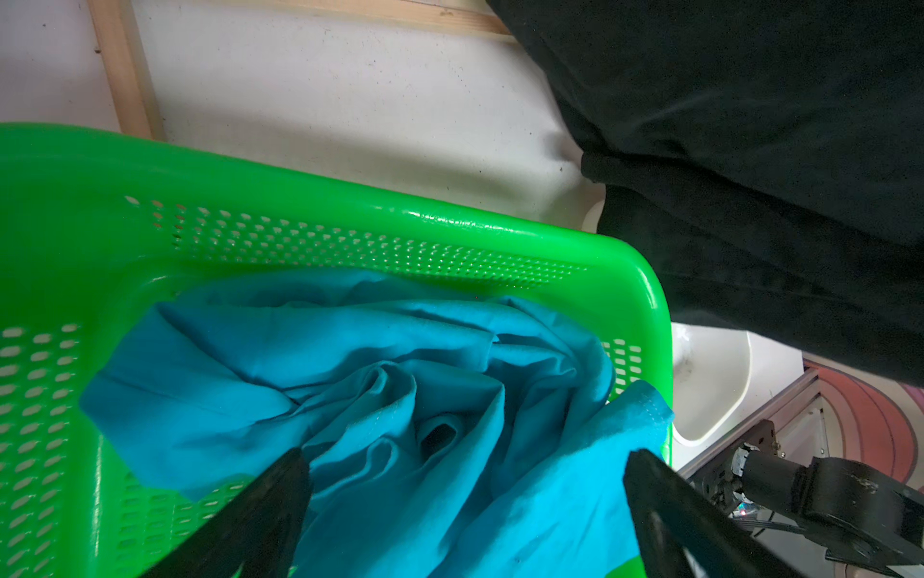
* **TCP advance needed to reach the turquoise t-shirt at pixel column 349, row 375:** 0.07 m
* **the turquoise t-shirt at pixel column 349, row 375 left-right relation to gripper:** left
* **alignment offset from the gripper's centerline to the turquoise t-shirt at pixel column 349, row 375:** left 0.06 m, then down 0.03 m
